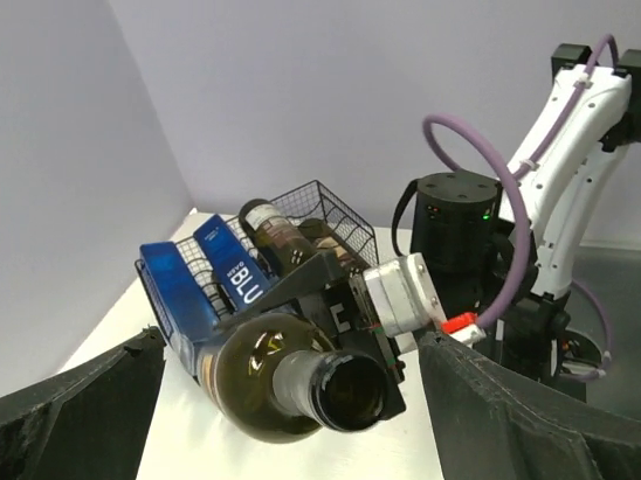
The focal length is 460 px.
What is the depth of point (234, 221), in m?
1.088
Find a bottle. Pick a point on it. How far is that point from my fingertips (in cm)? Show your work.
Where the fingertips would meet: at (293, 343), depth: about 14.9 cm
Bottle: at (277, 378), depth: about 22.5 cm
Forward = object depth - fingertip depth = 22.5 - 14.9 = 7.6 cm
Right of the fingertips: about -1.1 cm
Down from the fingertips: about 2.7 cm
Straight-line distance = sqrt(forward^2 + right^2 + down^2) = sqrt(7.6^2 + (-1.1)^2 + 2.7^2) = 8.1 cm
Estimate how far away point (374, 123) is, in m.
0.855
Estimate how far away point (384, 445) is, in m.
0.640
